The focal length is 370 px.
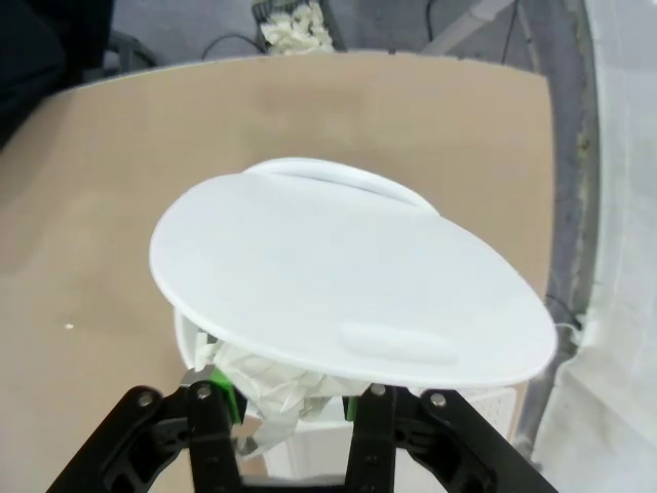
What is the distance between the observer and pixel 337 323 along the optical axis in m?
0.072

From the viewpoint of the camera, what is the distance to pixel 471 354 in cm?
7.1

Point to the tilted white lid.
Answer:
(350, 287)

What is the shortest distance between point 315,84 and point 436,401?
0.248m

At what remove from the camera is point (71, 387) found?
308mm

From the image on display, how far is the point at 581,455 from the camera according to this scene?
3.763 ft

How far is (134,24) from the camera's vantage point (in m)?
0.941

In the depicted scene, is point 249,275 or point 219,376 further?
point 219,376

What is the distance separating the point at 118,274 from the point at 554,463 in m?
1.835

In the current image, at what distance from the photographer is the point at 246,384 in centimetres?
10.8

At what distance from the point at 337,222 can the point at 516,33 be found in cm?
144.6

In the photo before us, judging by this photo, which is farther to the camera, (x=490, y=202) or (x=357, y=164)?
(x=490, y=202)

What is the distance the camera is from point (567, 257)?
129.1 cm

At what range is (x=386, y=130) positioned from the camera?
0.285m

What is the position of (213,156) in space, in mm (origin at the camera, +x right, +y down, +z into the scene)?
(-90, -77, 275)

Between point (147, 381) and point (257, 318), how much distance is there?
0.313 m

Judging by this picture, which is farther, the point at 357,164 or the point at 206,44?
the point at 206,44

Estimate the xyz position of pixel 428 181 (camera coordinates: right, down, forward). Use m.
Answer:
(0.082, -0.062, 0.299)
